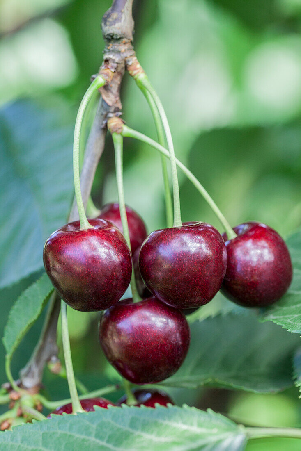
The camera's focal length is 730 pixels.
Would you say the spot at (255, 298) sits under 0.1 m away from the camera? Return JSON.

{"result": false}

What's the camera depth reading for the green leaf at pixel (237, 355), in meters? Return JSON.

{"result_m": 0.252}

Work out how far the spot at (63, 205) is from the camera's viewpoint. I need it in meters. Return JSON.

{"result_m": 0.261}

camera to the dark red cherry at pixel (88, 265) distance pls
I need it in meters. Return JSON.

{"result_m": 0.192}

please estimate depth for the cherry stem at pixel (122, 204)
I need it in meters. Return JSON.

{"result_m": 0.207}

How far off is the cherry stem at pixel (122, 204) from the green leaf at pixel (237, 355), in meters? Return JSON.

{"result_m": 0.078}

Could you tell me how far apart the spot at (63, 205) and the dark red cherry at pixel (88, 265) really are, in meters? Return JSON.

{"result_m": 0.072}

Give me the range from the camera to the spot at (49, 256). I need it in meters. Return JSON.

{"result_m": 0.195}

